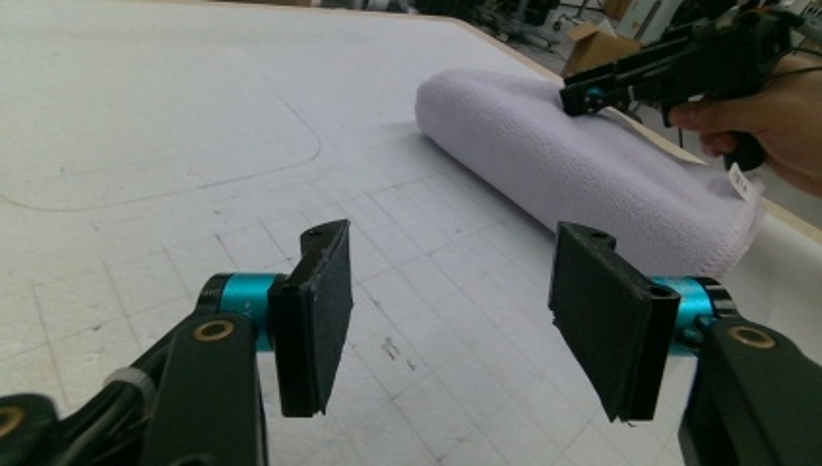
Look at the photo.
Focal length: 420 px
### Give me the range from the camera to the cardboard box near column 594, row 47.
248.4 centimetres

